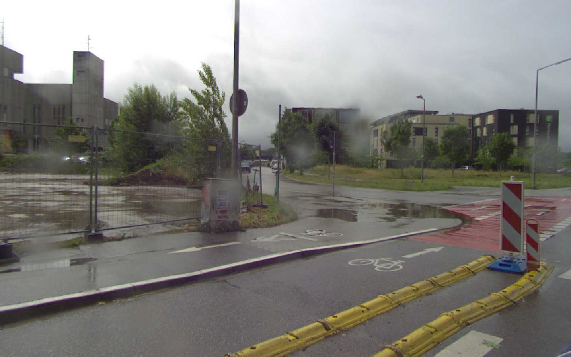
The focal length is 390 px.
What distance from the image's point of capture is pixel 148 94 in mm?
36642

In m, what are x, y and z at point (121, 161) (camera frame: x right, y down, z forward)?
(-15.41, -1.55, 35.82)

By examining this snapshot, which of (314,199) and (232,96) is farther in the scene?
(314,199)

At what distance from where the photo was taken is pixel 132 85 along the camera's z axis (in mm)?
37584

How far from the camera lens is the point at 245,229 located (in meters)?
8.33

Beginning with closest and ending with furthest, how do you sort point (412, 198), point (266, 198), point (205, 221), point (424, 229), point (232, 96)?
point (205, 221)
point (232, 96)
point (424, 229)
point (266, 198)
point (412, 198)

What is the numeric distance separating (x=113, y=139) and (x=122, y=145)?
4.54 meters

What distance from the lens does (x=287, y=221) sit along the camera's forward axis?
1022 cm

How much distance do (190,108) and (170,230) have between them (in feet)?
40.2

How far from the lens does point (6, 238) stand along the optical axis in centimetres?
597

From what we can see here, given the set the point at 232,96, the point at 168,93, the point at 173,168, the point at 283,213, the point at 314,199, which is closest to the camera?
the point at 232,96

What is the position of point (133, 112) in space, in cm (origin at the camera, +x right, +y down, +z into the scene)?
(-1408, -588, 3515)

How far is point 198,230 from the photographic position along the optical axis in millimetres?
8058

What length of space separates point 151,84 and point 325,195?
2414cm

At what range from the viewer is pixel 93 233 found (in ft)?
22.3

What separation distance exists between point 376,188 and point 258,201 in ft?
45.5

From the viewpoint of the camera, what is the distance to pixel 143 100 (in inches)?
1406

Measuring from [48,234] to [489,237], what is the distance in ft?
29.9

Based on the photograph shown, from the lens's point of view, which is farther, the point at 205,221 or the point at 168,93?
the point at 168,93

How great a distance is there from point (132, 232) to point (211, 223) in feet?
5.04

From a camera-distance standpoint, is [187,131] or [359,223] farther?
[187,131]

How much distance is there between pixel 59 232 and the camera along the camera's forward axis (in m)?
7.59

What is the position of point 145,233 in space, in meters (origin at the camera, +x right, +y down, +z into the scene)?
(-2.85, 1.08, 7.81)
